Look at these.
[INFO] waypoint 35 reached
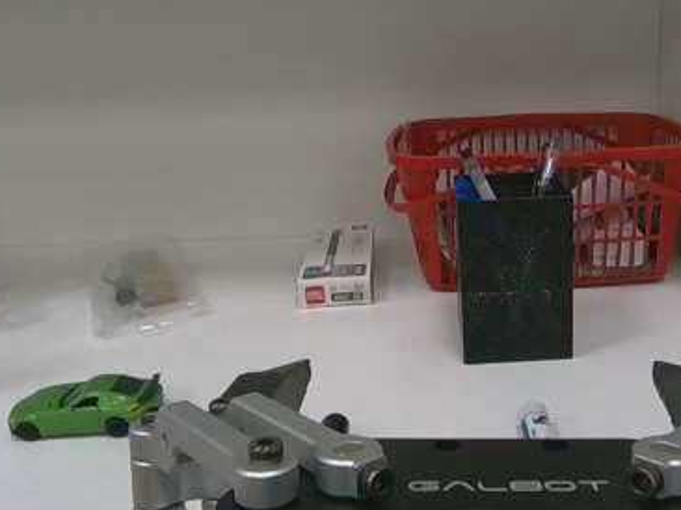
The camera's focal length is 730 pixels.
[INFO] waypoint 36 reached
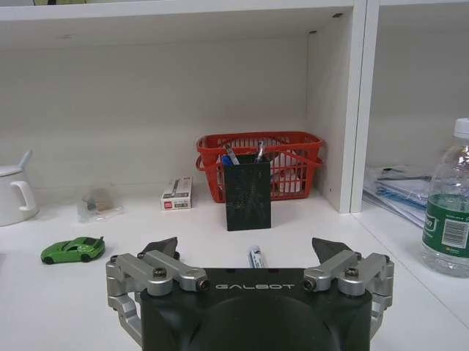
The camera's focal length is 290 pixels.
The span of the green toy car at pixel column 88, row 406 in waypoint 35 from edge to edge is 3.1 cm.
